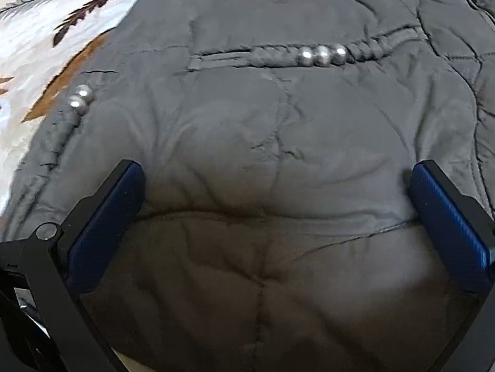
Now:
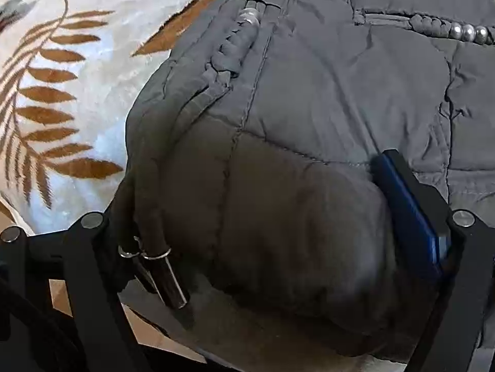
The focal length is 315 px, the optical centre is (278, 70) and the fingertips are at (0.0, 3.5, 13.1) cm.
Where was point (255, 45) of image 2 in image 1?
[81, 123]
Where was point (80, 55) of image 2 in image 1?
out of view
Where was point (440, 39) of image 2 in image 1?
[286, 68]
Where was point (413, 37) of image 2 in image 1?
[249, 74]
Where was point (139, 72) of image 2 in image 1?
[25, 137]
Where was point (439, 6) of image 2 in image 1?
[287, 31]
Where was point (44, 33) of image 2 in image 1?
out of view
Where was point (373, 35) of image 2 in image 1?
[200, 82]
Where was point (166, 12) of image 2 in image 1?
[50, 74]
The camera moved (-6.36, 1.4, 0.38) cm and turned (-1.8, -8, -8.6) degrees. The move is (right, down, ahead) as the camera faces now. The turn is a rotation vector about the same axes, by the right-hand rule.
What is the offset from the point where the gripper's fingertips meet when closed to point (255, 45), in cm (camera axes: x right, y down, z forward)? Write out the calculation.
In image 1: (81, 123)
Lens distortion: too large to triangulate
Depth ~ 14.3 cm
Right of the camera = (x - centre x) * depth / focal length = (255 - 278) * 14.3 / 315 = -1.0 cm
Down from the camera = (y - centre y) * depth / focal length = (45 - 70) * 14.3 / 315 = -1.1 cm
Offset = (right, down, depth) - fingertips = (-1.0, -1.1, 14.3) - (0.0, 3.5, 13.1) = (-1.0, -4.6, 1.2) cm
If I closed now, would that point be between the fingertips? no
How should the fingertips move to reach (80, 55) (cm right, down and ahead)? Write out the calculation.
In image 1: out of view, so can't triangulate
Depth ~ 18.1 cm
Right of the camera ~ -13.3 cm
Down from the camera ~ -1.1 cm
Offset = (right, down, depth) - fingertips = (-13.3, -1.1, 18.1) - (0.0, 3.5, 13.1) = (-13.3, -4.6, 5.0) cm
If I closed now, would that point be between the fingertips? no
